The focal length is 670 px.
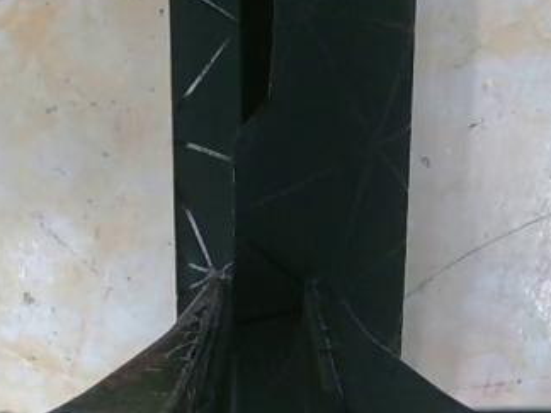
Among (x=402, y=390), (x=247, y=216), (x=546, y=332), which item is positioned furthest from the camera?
(x=546, y=332)

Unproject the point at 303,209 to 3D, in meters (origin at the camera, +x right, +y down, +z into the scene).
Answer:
(0.006, 0.001, 0.151)

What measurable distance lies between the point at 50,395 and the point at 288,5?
0.533ft

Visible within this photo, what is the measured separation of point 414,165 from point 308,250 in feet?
0.19

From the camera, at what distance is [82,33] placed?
0.21 meters

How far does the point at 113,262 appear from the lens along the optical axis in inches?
8.61

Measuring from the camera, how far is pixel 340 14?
0.488 feet

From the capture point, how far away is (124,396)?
0.274 ft

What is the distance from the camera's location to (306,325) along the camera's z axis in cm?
12.1

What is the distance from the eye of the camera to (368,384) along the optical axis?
87 millimetres

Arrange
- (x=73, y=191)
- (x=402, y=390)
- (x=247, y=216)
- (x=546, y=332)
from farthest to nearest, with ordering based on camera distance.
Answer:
(x=73, y=191) > (x=546, y=332) > (x=247, y=216) > (x=402, y=390)

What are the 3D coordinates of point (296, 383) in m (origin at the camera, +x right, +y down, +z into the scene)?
(0.005, 0.041, 0.154)

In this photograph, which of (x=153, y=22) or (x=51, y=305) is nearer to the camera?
(x=153, y=22)

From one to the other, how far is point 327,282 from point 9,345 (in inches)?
5.21

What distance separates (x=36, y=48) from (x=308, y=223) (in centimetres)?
11.5

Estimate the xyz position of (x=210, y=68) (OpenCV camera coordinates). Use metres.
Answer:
(-0.015, -0.032, 0.157)

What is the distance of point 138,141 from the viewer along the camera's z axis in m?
0.21

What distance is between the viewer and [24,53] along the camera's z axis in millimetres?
212

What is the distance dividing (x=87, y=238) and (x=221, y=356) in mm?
132

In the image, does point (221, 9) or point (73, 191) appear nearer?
point (221, 9)

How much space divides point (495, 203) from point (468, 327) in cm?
3.8

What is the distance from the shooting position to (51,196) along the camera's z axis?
21.9 cm

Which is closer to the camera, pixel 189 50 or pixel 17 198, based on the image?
pixel 189 50
